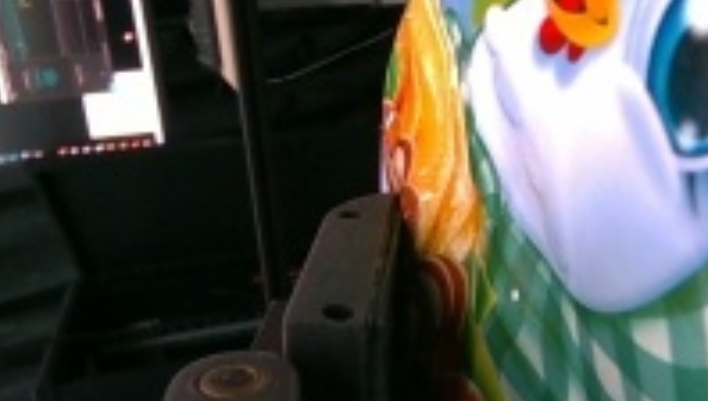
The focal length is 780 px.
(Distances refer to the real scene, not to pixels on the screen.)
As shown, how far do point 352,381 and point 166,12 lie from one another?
5.687 ft

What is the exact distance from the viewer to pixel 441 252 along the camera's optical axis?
0.324 feet

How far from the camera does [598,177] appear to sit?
0.218 ft

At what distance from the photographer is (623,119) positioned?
63 mm

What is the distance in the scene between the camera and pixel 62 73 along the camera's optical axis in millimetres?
1691

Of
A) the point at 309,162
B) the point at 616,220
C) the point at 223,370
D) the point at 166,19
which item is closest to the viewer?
the point at 616,220

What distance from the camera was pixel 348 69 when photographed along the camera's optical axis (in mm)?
1967

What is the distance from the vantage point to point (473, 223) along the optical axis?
9.1 cm

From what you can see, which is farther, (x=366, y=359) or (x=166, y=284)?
(x=166, y=284)

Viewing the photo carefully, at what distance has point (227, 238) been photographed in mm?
1975

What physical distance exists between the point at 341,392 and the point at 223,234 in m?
1.904

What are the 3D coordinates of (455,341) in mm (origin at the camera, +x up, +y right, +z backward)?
(-17, 13, -94)

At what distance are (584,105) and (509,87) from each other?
1.3 cm

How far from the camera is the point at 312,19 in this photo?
1809 mm

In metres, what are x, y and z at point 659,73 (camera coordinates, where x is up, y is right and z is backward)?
(0.010, 0.024, -0.059)

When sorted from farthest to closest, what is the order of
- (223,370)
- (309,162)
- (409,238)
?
(309,162) → (409,238) → (223,370)

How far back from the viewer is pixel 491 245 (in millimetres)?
87

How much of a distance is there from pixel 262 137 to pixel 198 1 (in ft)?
1.701

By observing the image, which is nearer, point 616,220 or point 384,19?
point 616,220

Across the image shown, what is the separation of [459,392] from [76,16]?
1.712 m

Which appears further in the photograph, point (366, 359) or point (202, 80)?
point (202, 80)

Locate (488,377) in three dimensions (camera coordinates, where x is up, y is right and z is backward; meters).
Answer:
(-0.020, 0.015, -0.087)
